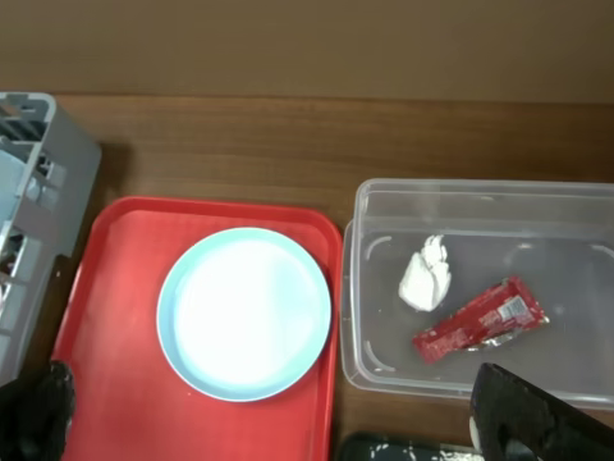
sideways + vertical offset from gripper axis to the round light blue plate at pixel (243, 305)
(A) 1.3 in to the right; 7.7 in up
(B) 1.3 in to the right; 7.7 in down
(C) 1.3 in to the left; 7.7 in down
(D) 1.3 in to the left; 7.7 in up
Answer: (C) 1.3 in to the left; 7.7 in down
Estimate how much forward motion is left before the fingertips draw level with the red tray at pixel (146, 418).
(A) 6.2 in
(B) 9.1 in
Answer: (B) 9.1 in
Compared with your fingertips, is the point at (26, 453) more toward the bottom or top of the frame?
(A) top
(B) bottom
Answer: (B) bottom
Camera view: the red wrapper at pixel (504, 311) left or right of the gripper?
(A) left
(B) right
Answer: (B) right
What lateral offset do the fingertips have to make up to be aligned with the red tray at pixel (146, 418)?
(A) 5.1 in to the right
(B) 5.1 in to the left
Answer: (B) 5.1 in to the left
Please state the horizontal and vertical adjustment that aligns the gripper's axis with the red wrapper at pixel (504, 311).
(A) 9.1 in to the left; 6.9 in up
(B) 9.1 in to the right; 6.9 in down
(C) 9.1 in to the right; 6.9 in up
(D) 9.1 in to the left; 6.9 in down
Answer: (B) 9.1 in to the right; 6.9 in down
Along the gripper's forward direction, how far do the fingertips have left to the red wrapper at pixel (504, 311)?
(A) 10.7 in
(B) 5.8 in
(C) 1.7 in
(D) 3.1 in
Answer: (A) 10.7 in
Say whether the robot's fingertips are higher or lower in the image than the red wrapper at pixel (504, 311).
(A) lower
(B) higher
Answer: (A) lower
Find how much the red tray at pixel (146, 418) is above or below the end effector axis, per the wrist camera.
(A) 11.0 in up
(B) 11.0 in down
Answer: (B) 11.0 in down
